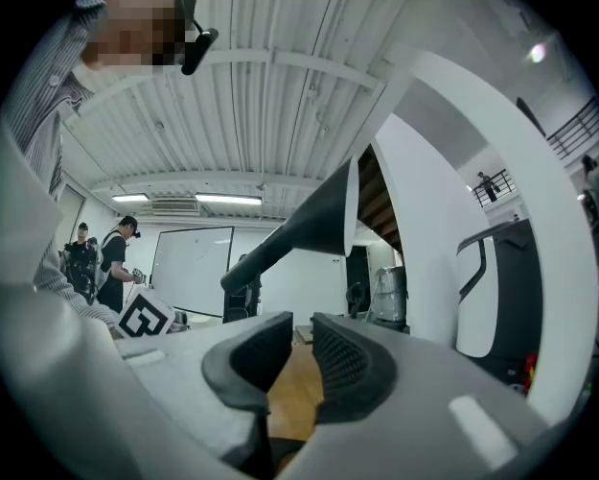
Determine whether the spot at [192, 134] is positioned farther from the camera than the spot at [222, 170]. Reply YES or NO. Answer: NO.
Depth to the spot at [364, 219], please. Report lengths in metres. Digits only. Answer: 2.83
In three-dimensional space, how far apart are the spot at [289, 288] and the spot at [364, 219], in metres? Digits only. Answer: 2.38
